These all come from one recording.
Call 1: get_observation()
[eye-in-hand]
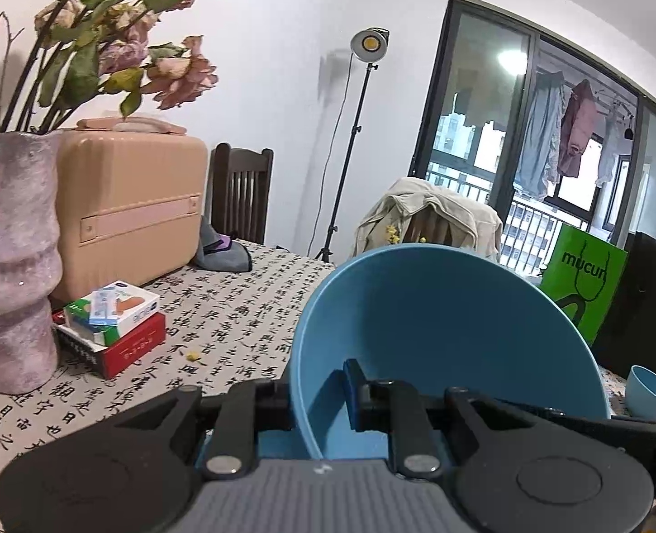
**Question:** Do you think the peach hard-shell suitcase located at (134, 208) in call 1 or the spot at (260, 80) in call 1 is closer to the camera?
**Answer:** The peach hard-shell suitcase located at (134, 208) in call 1

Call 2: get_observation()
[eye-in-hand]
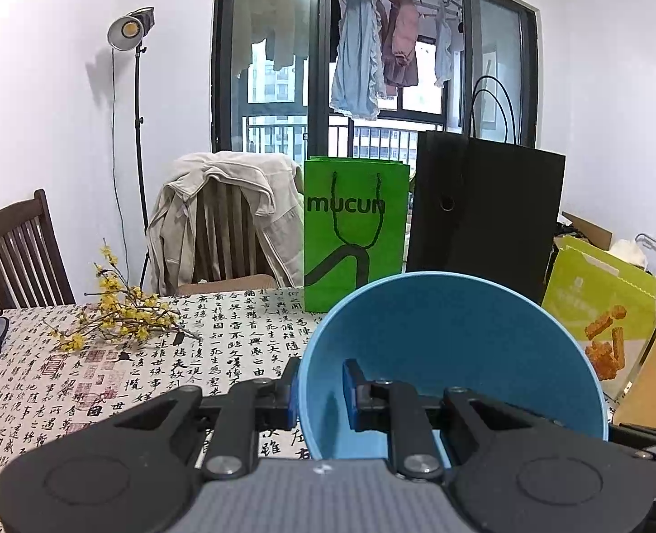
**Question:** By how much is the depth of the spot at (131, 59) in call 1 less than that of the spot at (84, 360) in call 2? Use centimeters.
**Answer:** 19.5 centimetres

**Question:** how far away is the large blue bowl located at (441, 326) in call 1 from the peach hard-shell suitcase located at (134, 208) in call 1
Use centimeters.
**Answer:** 42.7 centimetres

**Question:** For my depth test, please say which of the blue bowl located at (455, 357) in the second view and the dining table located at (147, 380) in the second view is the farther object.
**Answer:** The dining table

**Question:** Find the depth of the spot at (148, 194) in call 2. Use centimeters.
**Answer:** 162.0 centimetres

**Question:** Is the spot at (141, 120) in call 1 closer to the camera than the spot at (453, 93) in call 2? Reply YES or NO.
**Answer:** YES

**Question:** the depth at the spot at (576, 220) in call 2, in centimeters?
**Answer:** 228.0 centimetres

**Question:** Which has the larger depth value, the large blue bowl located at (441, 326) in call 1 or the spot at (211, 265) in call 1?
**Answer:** The spot at (211, 265) in call 1

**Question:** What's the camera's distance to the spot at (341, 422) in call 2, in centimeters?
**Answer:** 16.5 centimetres

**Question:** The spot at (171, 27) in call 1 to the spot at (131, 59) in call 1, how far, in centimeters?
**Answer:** 44.9 centimetres

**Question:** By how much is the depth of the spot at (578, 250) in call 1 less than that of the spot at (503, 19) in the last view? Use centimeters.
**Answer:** 130.1 centimetres

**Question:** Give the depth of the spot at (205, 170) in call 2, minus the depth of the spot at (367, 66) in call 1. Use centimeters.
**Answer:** -50.7 centimetres

